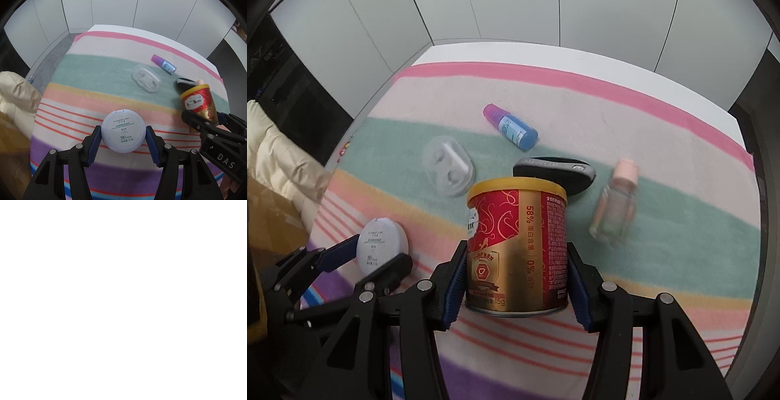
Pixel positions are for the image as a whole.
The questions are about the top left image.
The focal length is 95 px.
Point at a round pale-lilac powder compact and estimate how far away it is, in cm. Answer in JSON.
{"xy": [123, 135], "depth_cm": 10.6}
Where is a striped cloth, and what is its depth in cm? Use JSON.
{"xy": [92, 95], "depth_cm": 14.6}
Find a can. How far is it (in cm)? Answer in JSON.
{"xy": [196, 99], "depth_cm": 10.8}
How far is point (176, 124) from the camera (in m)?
0.143
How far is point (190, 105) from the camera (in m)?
0.115
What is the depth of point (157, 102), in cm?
15.3
